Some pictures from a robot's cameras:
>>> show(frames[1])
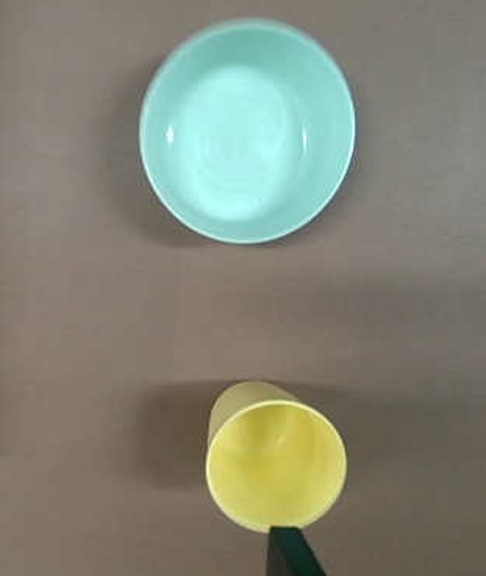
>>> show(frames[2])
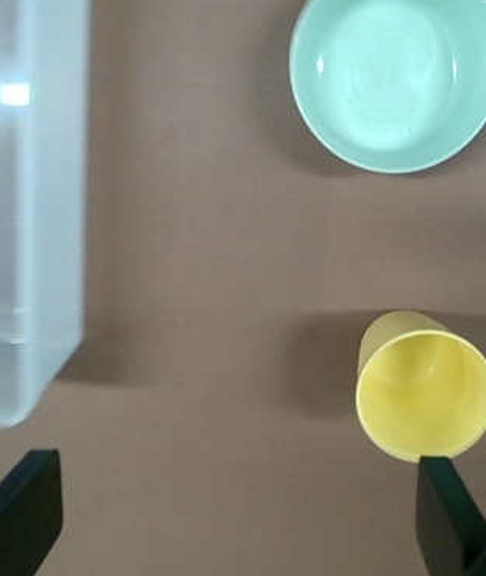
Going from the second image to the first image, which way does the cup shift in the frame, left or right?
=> left
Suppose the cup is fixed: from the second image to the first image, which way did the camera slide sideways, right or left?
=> right
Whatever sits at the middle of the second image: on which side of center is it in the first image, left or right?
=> left
